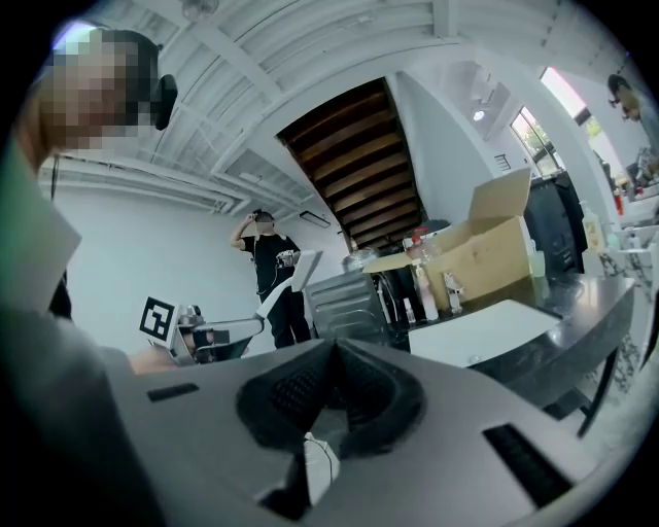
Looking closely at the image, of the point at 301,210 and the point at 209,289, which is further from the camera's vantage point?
the point at 301,210

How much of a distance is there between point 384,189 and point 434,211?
30.97 inches

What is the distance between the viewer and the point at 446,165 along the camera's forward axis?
110.2cm

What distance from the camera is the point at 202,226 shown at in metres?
1.69

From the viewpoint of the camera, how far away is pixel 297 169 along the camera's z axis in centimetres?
186.1

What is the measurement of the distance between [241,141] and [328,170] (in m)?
1.04

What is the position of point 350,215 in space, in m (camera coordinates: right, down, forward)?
(0.288, -0.739, 2.425)

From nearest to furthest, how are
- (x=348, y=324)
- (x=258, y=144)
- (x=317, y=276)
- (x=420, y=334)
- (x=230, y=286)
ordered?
(x=420, y=334) → (x=348, y=324) → (x=258, y=144) → (x=230, y=286) → (x=317, y=276)

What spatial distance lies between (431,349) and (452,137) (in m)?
1.43

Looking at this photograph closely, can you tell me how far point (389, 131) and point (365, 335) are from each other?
6.991ft

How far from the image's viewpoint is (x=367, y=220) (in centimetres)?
255.6

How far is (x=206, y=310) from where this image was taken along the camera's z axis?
148.3 cm

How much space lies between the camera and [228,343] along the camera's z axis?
19.7 cm

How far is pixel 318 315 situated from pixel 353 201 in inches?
67.02

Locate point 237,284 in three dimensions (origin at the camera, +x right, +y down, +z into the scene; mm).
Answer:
(-1327, 322, 1951)

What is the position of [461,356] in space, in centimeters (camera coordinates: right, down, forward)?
(46.6, 34.4, 41.1)

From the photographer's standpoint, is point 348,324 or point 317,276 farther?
point 317,276

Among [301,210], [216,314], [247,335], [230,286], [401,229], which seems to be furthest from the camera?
[301,210]

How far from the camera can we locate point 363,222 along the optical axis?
101.48 inches

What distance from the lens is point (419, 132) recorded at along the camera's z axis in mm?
1242

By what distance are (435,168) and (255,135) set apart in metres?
1.88

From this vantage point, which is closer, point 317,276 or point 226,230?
point 226,230

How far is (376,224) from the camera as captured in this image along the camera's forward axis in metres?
2.50
